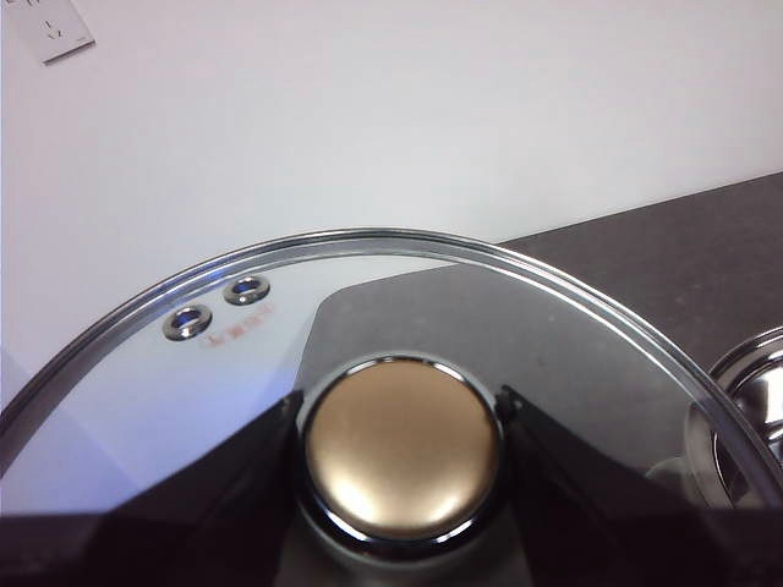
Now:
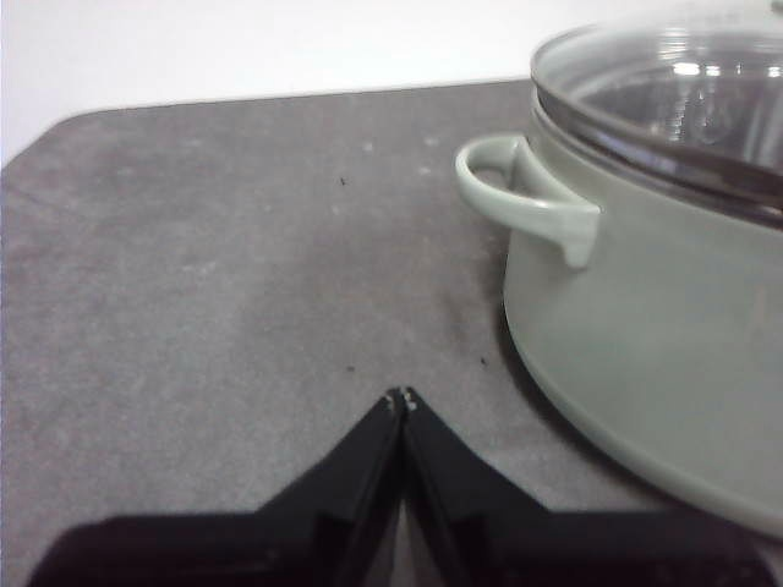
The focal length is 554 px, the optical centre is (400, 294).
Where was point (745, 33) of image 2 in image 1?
out of view
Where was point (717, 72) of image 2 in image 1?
out of view
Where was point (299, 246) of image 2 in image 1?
hidden
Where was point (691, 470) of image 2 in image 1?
out of view
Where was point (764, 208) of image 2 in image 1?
out of view
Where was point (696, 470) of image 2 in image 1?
out of view
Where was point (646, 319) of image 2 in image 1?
out of view
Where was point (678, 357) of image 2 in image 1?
out of view
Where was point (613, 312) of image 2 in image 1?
out of view
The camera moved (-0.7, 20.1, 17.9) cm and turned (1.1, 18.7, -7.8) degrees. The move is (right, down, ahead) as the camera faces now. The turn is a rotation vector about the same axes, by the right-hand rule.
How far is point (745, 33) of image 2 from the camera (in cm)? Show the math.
Match in image 1: out of view, so can't triangulate
Estimated depth ≈ 30.0 cm
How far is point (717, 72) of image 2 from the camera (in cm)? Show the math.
Match in image 1: out of view, so can't triangulate
Estimated depth ≈ 30.4 cm
